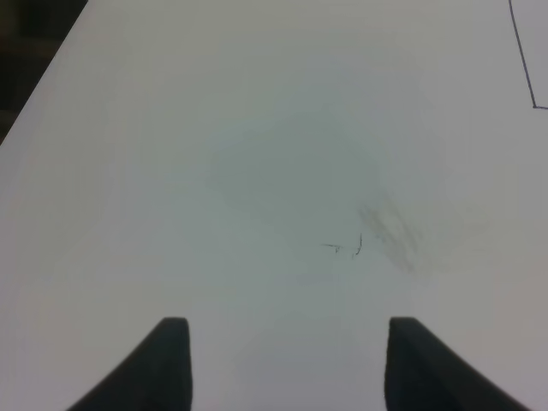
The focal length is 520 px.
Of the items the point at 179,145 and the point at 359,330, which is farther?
the point at 179,145

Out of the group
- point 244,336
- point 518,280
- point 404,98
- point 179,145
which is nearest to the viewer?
point 244,336

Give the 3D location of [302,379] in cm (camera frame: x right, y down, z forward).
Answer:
(1.6, 11.1, 33.9)

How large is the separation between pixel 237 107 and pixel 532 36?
315mm

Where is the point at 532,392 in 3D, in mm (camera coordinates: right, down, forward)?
(165, 120, 341)

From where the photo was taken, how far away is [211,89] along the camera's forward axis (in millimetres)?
475

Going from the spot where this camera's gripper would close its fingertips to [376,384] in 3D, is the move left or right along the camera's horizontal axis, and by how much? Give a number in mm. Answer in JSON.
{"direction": "right", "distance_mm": 60}

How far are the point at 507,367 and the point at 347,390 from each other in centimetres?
10.9

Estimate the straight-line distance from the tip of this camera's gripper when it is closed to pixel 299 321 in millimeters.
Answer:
242

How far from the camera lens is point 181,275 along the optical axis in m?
0.375

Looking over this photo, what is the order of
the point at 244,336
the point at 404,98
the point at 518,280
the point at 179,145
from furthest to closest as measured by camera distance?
the point at 404,98 > the point at 179,145 > the point at 518,280 > the point at 244,336

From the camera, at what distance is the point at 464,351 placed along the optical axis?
354 millimetres

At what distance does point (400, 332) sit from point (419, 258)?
290mm

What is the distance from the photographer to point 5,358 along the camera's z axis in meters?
0.339

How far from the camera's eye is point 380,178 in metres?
0.429

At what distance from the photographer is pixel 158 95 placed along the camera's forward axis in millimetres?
468

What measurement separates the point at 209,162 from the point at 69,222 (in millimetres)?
117

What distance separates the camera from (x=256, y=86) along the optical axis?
1.571 ft

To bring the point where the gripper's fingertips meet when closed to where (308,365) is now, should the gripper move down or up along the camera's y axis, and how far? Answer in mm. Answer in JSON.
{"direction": "down", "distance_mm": 73}

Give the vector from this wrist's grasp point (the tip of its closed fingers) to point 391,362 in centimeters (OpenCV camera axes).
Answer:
(2.2, 0.5, -0.6)

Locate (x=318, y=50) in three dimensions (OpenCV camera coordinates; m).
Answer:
(0.039, -0.155, 0.509)

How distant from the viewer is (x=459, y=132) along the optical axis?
1.507ft

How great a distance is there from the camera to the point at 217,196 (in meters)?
0.413

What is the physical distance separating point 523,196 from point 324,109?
18.2cm

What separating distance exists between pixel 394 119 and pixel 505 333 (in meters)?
0.202

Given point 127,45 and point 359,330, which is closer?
point 359,330
